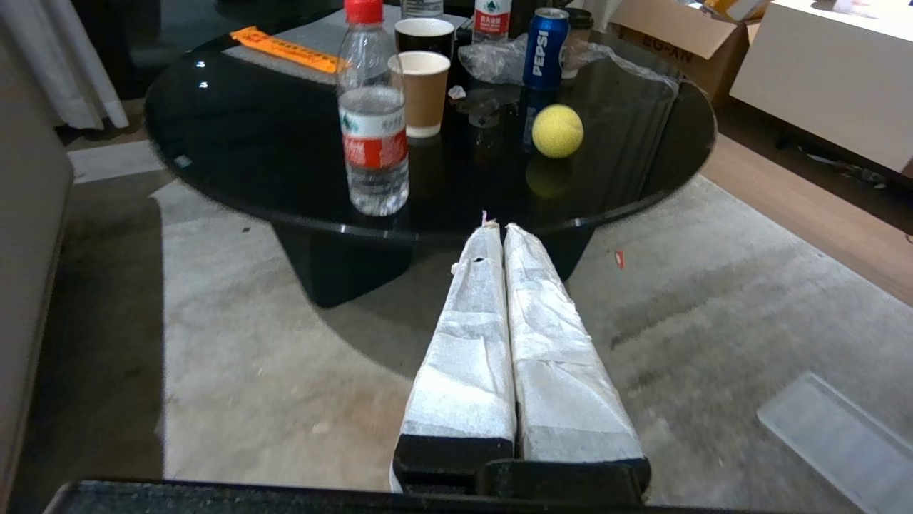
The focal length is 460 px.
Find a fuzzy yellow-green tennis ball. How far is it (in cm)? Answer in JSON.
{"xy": [556, 126], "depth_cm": 57.9}
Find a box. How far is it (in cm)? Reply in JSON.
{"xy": [702, 43], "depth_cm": 170.0}
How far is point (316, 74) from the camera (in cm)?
79.8
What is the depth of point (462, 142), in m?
0.646
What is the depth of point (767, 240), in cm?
120.9
